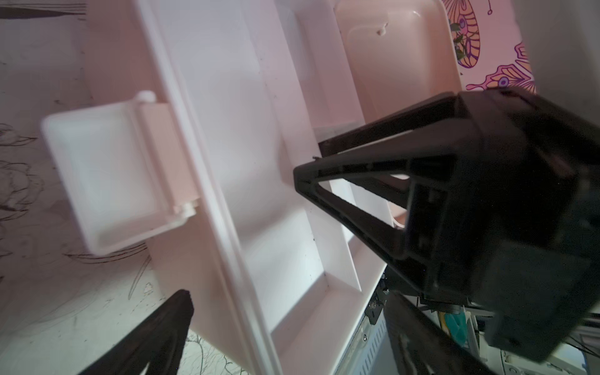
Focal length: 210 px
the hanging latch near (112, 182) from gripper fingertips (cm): 8.2
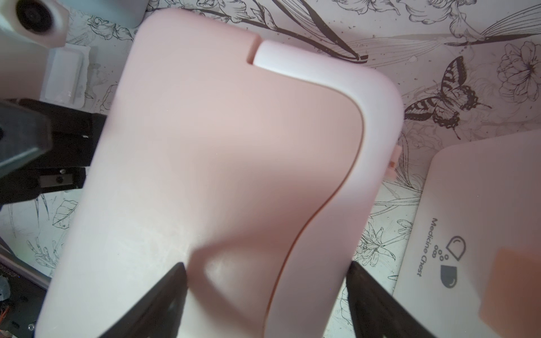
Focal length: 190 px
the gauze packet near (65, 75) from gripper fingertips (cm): 41.1
